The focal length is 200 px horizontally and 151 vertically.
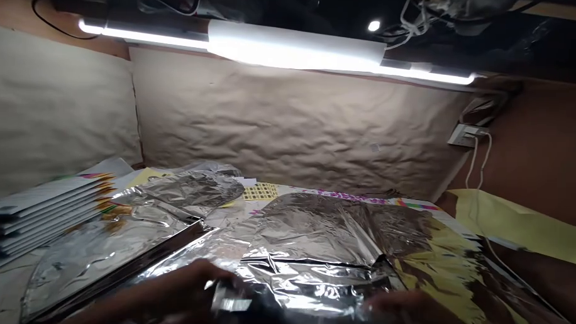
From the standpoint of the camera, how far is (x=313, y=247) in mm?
475

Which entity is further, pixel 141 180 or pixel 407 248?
pixel 141 180

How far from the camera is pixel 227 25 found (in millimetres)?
401

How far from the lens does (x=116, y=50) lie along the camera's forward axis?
0.55 m

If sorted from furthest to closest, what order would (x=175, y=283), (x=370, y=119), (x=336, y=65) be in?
(x=370, y=119) > (x=336, y=65) > (x=175, y=283)

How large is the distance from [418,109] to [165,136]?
88.9 cm

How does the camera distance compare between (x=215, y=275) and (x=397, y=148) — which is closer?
(x=215, y=275)

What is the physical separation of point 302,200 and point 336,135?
32.7 centimetres

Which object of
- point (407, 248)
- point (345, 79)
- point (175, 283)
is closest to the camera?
point (175, 283)

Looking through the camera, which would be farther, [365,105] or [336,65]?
[365,105]

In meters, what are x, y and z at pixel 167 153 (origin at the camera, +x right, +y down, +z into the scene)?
(-0.474, -0.041, 0.772)

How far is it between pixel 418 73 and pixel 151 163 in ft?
3.11

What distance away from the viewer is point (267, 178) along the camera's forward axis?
0.80 meters

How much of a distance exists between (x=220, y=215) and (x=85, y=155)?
444 millimetres

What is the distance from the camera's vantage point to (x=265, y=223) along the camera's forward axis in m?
0.54

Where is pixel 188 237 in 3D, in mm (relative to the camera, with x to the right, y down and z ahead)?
(-228, 229, 451)

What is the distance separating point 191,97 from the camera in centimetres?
66.2

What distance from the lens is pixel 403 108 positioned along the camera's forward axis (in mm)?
620

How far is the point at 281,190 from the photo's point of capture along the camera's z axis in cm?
76.0

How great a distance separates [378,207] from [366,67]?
607 mm

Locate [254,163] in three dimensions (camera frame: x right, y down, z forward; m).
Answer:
(-0.131, 0.006, 0.766)

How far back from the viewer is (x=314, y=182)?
2.550 ft

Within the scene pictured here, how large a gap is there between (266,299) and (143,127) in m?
0.82
